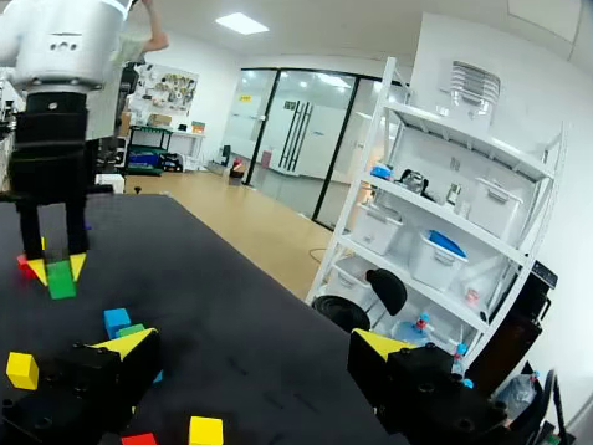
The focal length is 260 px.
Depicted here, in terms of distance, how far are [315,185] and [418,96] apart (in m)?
2.251

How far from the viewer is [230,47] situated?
3976 millimetres

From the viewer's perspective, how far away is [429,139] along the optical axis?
163.8cm

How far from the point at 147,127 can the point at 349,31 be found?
9.974ft

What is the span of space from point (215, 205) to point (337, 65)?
2582mm

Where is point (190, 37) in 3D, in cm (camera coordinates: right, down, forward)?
(-165.5, -321.4, 340.5)

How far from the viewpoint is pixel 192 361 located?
0.906 feet

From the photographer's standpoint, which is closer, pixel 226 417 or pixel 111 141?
pixel 226 417

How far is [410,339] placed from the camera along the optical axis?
1.116 meters

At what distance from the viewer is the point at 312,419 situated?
251 mm

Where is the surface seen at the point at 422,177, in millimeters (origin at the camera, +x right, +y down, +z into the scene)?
(728, -267, 1383)

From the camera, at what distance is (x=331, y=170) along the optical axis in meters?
3.549

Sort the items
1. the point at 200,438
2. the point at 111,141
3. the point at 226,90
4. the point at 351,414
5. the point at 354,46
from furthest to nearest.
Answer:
the point at 226,90 → the point at 354,46 → the point at 111,141 → the point at 351,414 → the point at 200,438

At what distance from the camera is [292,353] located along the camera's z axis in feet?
1.160

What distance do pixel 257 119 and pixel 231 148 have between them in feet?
2.572

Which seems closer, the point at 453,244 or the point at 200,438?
the point at 200,438

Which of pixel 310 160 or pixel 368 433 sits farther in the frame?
pixel 310 160

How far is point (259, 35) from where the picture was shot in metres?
3.363

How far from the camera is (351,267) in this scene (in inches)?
69.34

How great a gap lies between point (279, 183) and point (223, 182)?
3.126ft

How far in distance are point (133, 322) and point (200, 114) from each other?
4.582 meters

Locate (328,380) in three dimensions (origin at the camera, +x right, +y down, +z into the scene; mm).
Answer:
(52, 221, 321)

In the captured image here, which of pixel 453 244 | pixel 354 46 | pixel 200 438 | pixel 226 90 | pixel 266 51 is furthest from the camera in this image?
pixel 226 90
